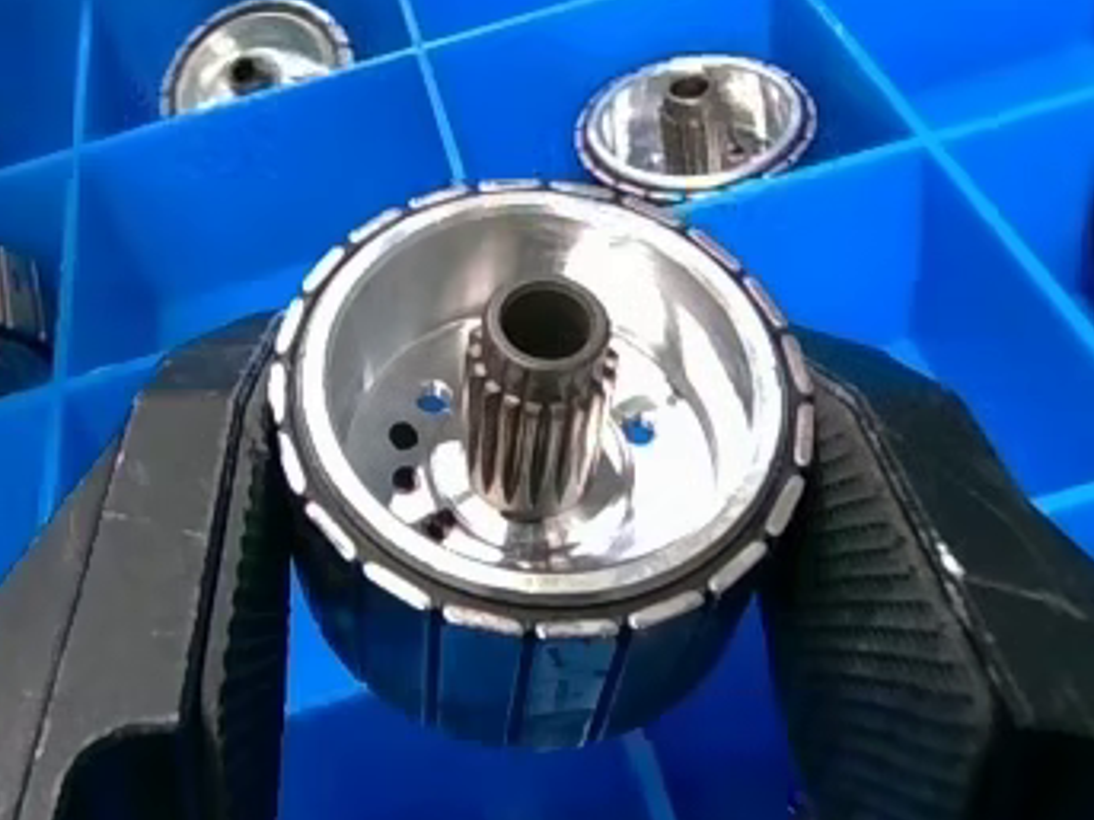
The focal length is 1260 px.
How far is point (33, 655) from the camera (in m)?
0.063
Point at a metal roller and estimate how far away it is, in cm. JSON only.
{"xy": [540, 397], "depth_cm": 7.6}
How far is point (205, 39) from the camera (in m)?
0.195
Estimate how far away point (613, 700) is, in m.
0.077
